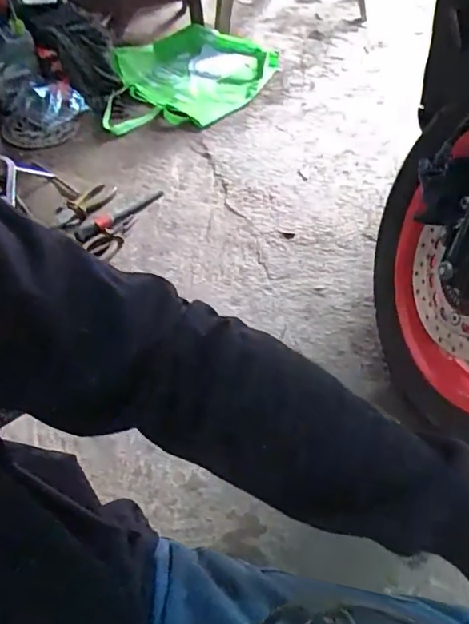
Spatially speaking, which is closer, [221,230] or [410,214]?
[410,214]

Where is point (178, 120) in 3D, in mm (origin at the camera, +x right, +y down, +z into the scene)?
(-132, -458, 1337)

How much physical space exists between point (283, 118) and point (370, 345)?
702 mm

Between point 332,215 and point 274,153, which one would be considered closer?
point 332,215

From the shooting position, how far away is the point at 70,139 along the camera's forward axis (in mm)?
1322

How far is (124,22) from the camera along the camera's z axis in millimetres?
1759

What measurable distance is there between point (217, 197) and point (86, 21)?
0.572 metres

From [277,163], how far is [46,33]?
0.609 metres

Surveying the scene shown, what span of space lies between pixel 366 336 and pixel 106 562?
25.81 inches

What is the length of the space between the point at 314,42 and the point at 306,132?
1.238ft

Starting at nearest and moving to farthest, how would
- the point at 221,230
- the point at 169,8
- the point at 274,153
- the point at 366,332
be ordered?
the point at 366,332, the point at 221,230, the point at 274,153, the point at 169,8

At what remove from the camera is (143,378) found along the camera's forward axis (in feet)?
1.123

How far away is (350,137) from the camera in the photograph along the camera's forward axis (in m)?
1.340

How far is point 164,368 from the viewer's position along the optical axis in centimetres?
33.8

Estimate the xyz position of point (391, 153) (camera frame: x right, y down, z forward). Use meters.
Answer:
(0.369, -0.372, 1.275)

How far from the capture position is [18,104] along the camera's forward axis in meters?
1.344

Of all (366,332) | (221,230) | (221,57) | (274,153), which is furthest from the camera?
(221,57)

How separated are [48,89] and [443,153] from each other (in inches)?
40.50

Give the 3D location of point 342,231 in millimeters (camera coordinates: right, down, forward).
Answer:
(224, -167, 1124)

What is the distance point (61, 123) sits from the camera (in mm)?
1348

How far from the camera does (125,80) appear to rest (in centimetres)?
142.0

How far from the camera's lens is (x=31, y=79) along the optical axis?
1340 millimetres
